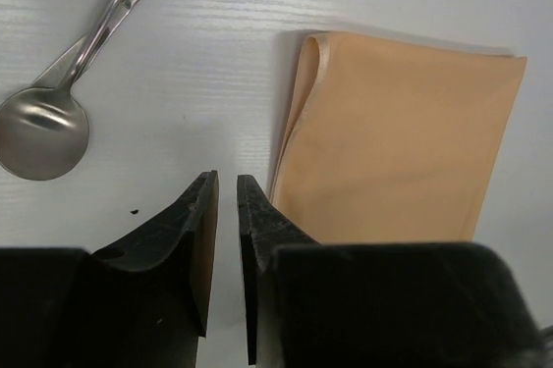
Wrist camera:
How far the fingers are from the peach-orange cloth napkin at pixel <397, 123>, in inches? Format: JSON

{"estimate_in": 8.9}

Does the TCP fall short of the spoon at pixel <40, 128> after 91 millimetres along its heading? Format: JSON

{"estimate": false}

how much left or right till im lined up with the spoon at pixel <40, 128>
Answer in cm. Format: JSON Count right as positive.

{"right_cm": -10.1}

